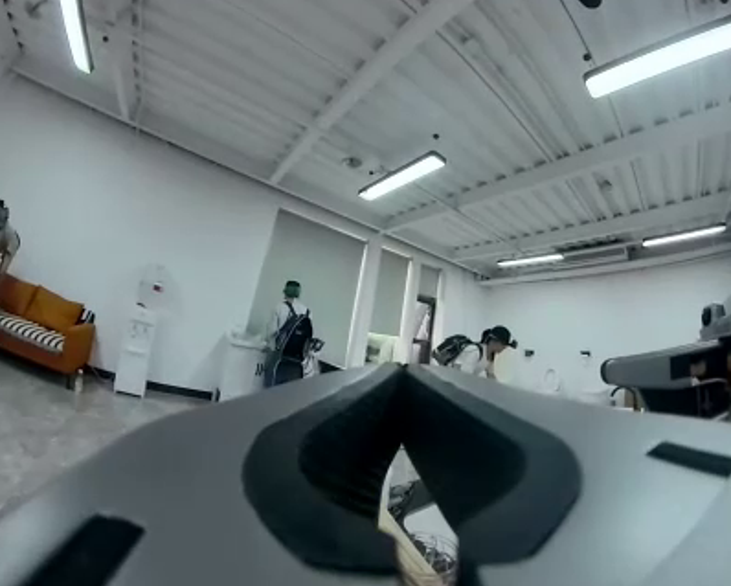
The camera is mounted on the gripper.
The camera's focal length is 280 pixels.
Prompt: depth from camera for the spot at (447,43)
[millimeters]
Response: 1261 mm.

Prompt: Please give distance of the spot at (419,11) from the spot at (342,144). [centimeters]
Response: 160.0 cm.

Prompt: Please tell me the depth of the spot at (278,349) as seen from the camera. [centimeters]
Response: 276.1 cm.

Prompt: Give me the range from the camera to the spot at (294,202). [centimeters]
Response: 367.5 cm.

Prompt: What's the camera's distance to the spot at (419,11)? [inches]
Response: 42.0 in.

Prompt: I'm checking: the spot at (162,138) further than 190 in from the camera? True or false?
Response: False.

